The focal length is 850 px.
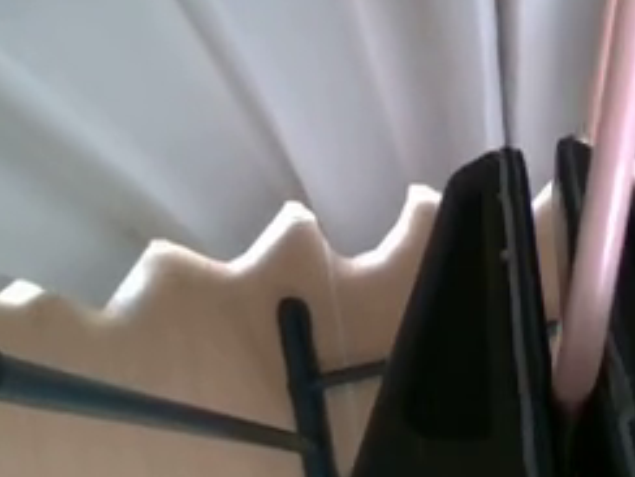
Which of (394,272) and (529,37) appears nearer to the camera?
(529,37)

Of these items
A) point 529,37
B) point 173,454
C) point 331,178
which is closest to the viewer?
point 529,37

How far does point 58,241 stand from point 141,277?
0.627ft

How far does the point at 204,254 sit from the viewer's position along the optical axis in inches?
47.13

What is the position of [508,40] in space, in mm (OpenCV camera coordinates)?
(161, -168, 697)

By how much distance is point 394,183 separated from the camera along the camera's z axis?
1060 mm

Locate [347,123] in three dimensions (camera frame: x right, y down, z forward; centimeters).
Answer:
(3.2, -11.6, 85.6)

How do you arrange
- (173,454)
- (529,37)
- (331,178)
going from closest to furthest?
1. (529,37)
2. (331,178)
3. (173,454)

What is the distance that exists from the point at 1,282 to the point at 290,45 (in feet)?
2.32

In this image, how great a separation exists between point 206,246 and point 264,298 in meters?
0.12

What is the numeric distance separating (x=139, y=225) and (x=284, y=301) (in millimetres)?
216

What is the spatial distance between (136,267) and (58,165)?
1.270ft

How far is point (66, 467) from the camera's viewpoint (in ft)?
3.98

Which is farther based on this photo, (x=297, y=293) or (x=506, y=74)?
(x=297, y=293)

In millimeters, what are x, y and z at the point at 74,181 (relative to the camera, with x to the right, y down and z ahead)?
(-250, -62, 951)

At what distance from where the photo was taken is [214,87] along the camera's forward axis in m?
0.79

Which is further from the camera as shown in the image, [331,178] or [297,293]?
[297,293]

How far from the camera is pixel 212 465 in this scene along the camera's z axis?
117.0 centimetres

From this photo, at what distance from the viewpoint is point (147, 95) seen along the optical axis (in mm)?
773

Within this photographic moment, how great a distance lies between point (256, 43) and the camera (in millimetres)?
681

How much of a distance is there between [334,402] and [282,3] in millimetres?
642

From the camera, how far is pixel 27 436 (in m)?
1.24

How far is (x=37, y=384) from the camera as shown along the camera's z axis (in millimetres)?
472
